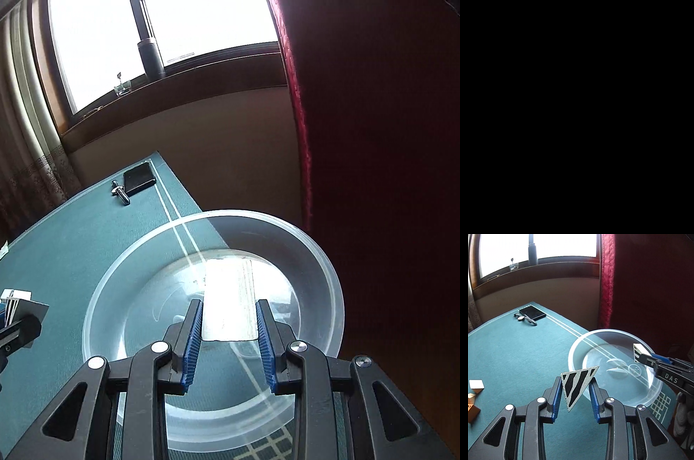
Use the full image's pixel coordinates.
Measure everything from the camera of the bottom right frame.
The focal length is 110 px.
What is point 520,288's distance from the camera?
0.57 metres

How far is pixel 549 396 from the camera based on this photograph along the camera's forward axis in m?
0.08

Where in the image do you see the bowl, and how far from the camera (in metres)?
(575, 345), 0.245 metres

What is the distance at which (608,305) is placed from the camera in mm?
547

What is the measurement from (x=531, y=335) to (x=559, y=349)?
12.3 centimetres

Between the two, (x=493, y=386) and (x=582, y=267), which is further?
(x=582, y=267)

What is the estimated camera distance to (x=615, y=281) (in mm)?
419

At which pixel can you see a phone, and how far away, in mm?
(533, 313), 417 mm

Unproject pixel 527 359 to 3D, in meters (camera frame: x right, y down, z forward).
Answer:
(-0.134, 0.031, 0.246)

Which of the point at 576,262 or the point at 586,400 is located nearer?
the point at 586,400

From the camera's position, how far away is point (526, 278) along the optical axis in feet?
1.77

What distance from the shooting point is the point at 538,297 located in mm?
651

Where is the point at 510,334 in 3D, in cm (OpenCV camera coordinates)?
(-24.7, -4.6, 31.9)

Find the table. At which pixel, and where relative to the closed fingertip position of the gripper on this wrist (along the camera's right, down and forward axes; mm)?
(508, 355), offset (-192, -18, 120)

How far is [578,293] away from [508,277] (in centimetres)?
51.5

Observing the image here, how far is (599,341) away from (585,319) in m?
0.55

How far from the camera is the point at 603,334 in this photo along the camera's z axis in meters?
0.30

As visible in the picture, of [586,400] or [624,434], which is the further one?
[586,400]

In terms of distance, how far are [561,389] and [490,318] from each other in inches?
37.52

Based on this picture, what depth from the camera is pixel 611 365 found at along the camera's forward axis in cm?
24.8
